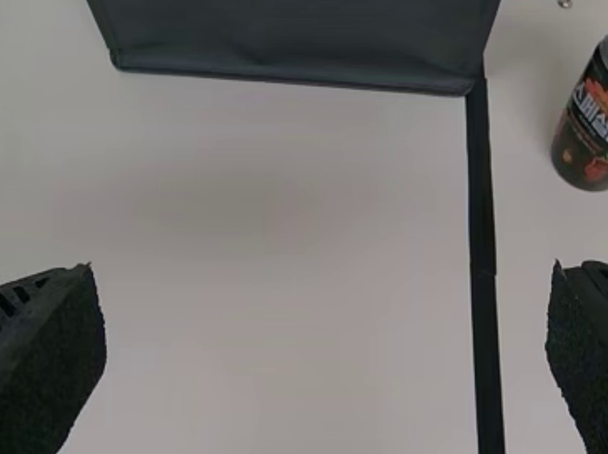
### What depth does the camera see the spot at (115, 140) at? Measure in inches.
20.4 in.

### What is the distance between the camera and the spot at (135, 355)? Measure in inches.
17.4 in.

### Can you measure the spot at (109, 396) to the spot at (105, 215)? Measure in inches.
5.2 in.

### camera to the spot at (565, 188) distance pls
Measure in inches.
19.2 in.

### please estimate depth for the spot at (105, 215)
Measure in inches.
19.3 in.

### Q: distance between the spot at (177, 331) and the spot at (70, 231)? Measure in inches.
4.3 in.

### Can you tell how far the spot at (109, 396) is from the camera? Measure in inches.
17.0 in.

